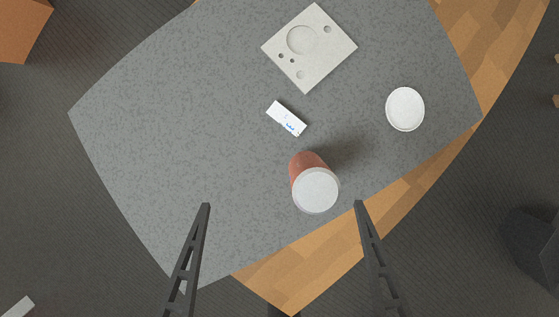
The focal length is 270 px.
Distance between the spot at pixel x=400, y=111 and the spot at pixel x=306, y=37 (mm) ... 185 mm
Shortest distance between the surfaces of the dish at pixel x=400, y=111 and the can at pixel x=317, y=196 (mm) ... 121 mm
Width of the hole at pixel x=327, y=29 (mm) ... 12 mm
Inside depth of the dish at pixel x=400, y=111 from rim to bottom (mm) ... 10 mm
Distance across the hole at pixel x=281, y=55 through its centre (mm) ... 8 mm
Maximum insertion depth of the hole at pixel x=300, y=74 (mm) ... 5 mm
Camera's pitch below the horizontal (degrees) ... 81 deg
